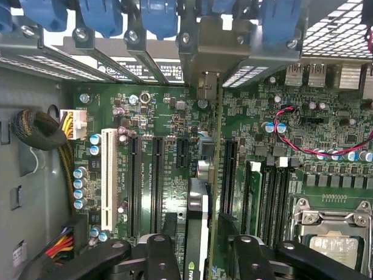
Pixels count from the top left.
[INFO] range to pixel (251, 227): 20.8 centimeters.
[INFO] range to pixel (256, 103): 20.2 centimeters.
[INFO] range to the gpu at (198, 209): 13.4 centimeters.
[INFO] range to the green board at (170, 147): 20.7 centimeters.
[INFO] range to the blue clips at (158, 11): 8.0 centimeters.
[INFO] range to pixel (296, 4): 7.6 centimeters.
